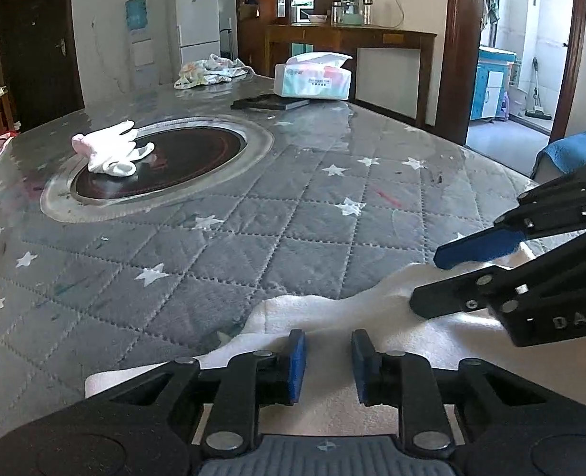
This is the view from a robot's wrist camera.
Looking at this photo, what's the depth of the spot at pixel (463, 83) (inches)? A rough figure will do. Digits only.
77
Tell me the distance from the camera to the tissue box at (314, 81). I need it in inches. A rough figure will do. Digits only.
22
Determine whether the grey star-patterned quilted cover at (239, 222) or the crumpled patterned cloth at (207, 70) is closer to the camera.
grey star-patterned quilted cover
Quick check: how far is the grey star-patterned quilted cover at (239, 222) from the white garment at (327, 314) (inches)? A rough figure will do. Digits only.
5
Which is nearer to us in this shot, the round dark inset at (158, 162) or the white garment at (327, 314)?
white garment
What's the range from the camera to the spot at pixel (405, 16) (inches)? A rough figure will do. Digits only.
76
